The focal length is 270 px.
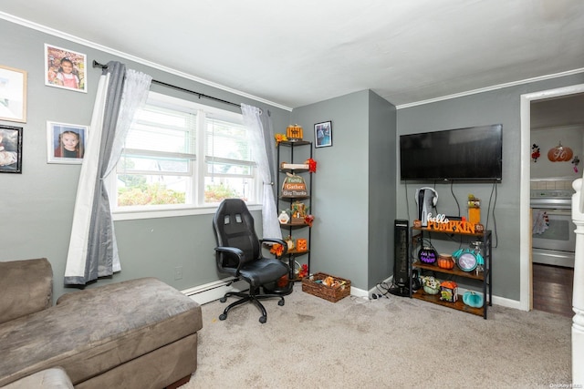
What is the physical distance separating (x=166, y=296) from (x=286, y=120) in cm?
276

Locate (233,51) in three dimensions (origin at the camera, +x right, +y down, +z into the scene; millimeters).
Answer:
(-498, -1213, 2254)

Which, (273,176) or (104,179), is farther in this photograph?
(273,176)

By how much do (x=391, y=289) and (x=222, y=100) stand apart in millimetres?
3014

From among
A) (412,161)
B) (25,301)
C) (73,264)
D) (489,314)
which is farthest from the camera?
(412,161)

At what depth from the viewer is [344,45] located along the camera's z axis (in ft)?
7.00

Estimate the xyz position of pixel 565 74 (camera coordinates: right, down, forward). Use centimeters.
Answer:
(264, -116, 257)

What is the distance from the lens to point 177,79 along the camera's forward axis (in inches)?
105

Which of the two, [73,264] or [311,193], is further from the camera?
[311,193]

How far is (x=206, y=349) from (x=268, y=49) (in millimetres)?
2453

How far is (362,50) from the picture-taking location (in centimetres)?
221

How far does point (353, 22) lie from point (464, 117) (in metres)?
2.10

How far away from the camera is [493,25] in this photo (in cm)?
185

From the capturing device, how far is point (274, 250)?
3.31m

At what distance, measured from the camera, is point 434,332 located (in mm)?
2336

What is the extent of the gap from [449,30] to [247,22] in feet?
4.73

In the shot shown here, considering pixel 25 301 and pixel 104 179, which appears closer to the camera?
pixel 25 301

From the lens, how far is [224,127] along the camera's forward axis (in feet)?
10.3

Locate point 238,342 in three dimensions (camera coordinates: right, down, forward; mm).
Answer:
(-431, 1193, 2148)

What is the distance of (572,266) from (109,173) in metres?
6.64

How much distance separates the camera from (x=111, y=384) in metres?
1.38

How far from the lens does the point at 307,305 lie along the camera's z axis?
2859mm

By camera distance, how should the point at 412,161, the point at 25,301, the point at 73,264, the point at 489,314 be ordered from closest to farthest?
1. the point at 25,301
2. the point at 73,264
3. the point at 489,314
4. the point at 412,161
